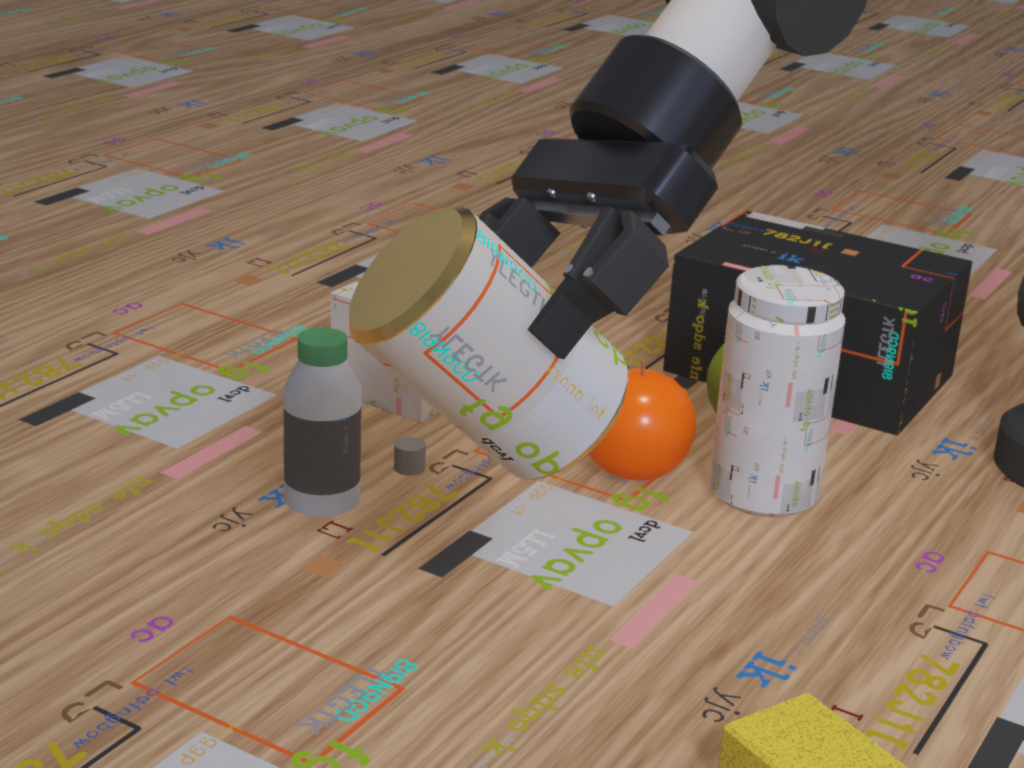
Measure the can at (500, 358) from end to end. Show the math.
Physical size ~ 12.7 cm
Endpoints: (383, 248), (593, 447)
Apparent size = sqrt((593 - 383)**2 + (447 - 248)**2) = 289 px
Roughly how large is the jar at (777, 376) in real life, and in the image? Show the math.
Physical size ~ 15.7 cm
Endpoints: (758, 515), (793, 267)
Apparent size = sqrt((793 - 758)**2 + (515 - 267)**2) = 250 px
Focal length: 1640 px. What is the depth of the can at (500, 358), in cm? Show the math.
Depth = focal length * physical size / apparent size = 1640 * 12.7 / 289 = 72.1 cm
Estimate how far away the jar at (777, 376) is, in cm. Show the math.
Depth = focal length * physical size / apparent size = 1640 * 15.7 / 250 = 103.0 cm
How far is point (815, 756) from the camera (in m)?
0.759
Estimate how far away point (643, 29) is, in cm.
232.7
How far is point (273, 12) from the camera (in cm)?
230.5
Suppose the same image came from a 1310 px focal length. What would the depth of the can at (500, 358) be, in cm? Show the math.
Depth = focal length * physical size / apparent size = 1310 * 12.7 / 289 = 57.6 cm
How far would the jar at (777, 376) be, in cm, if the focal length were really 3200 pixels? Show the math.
Depth = focal length * physical size / apparent size = 3200 * 15.7 / 250 = 201.0 cm
